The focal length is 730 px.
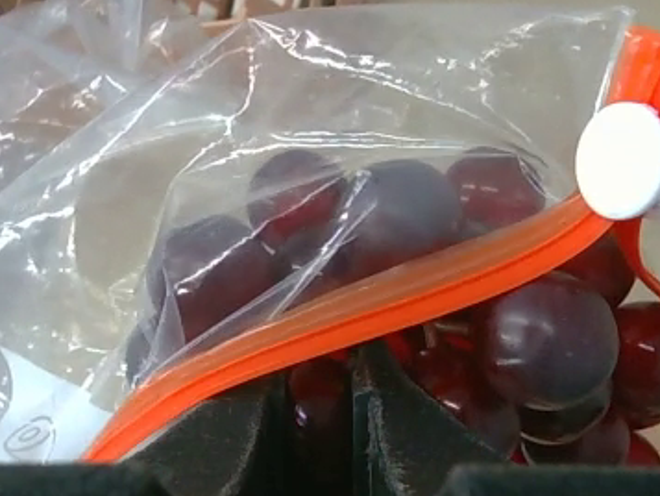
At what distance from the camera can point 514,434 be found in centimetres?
12.2

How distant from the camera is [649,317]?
5.31 inches

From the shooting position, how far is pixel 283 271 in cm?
12.8

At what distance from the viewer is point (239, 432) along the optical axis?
0.09 meters

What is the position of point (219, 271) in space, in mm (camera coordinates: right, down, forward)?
(-20, 4, 130)

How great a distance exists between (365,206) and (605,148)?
0.135 ft

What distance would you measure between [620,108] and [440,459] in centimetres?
5.7

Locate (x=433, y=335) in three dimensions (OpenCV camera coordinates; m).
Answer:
(0.018, 0.015, 0.125)

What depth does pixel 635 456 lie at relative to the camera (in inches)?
5.53

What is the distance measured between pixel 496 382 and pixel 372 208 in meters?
0.04

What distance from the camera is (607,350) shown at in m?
0.12

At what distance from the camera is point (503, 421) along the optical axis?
0.396 ft

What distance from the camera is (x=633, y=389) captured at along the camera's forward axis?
0.432ft

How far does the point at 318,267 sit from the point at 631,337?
59 millimetres

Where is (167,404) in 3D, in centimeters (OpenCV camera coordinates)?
(-2.4, 2.3, 10.5)

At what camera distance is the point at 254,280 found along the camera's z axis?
0.13 m
